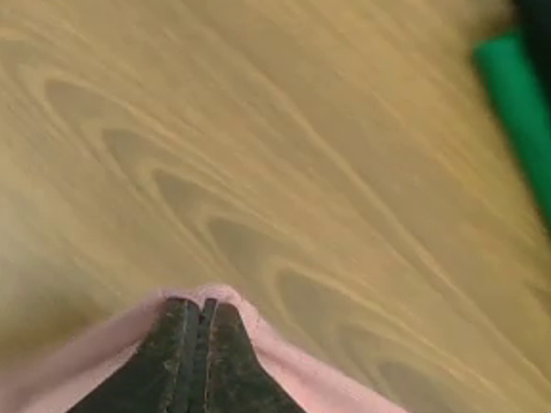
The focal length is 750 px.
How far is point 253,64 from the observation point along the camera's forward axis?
297 millimetres

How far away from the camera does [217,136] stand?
0.286m

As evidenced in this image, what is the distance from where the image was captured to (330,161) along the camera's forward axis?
12.09 inches

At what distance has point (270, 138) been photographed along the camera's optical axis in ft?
0.973

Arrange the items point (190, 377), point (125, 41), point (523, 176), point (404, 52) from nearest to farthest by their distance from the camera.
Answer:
point (190, 377) → point (125, 41) → point (404, 52) → point (523, 176)

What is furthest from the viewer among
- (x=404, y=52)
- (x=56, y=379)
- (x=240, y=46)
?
(x=404, y=52)

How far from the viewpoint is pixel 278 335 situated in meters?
0.287

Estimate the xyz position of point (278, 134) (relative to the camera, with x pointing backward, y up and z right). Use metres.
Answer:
(-0.298, 0.028, 0.001)

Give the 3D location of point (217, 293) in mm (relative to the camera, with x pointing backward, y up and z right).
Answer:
(-278, -33, -22)

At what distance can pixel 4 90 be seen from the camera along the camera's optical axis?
0.830ft

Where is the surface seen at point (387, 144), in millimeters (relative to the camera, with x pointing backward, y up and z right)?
(-321, 26, 47)

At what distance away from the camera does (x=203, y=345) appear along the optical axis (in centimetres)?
11.4

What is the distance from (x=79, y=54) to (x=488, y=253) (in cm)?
19.5

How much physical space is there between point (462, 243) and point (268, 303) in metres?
0.097

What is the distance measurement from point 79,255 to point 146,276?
2.5 centimetres

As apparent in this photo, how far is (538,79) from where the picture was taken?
1.088 ft

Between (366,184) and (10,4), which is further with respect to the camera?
(366,184)

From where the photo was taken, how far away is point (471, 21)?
0.349m

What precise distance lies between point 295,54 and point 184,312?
7.58 inches

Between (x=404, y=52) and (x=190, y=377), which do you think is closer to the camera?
(x=190, y=377)

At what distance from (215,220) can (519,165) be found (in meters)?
0.153

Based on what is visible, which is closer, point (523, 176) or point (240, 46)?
point (240, 46)

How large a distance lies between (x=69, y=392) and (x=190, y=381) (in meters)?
0.162
